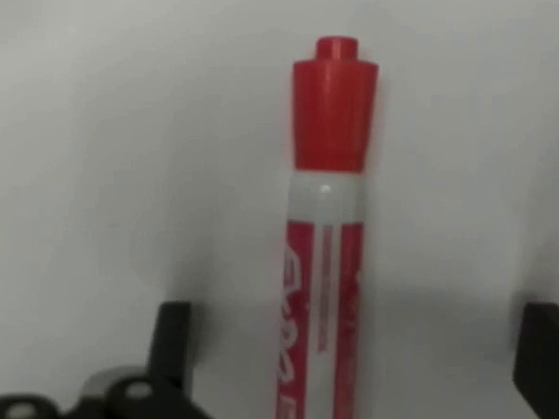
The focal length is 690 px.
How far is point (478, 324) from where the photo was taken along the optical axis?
174 millimetres

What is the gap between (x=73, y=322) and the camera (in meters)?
0.159

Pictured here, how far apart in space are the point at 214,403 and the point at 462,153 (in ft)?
0.277

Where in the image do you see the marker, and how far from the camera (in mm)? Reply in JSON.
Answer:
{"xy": [324, 262], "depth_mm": 152}

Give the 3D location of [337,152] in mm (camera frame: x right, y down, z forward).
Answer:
(12, -12, 155)

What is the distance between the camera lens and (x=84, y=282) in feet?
0.521

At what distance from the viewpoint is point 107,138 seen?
0.157 metres

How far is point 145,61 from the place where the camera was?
6.16 inches

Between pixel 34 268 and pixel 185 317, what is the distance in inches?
1.54

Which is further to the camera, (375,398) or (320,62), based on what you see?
(375,398)

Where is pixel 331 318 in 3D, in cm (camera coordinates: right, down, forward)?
(1.1, 2.4, 15.3)

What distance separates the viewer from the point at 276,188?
16.4 cm

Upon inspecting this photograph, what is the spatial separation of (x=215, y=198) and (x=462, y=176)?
0.059m

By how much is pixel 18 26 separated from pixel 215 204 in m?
0.059

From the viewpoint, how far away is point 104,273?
159mm

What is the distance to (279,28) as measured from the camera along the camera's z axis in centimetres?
16.1
